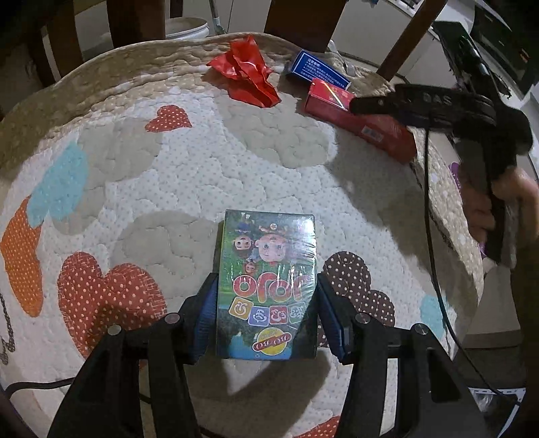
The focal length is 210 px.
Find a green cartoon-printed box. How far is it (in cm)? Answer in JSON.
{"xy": [266, 306], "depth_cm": 10.0}
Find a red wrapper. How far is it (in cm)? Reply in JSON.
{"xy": [242, 64], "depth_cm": 17.1}
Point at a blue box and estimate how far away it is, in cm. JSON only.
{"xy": [307, 66], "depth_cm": 17.5}
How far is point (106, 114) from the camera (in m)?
0.145
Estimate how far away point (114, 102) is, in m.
0.149
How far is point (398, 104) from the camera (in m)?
0.125
